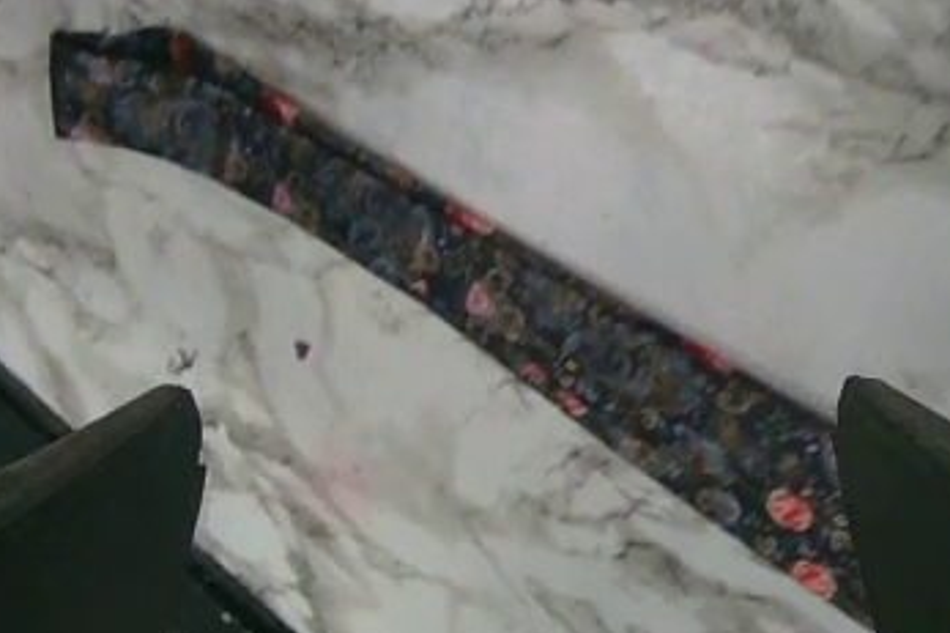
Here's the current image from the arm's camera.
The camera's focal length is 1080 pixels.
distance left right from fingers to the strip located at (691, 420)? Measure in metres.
right by 0.043
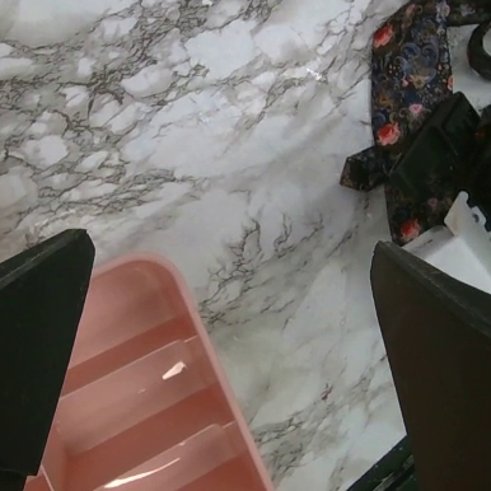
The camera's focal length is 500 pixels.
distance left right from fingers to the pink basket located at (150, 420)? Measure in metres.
left by 0.060
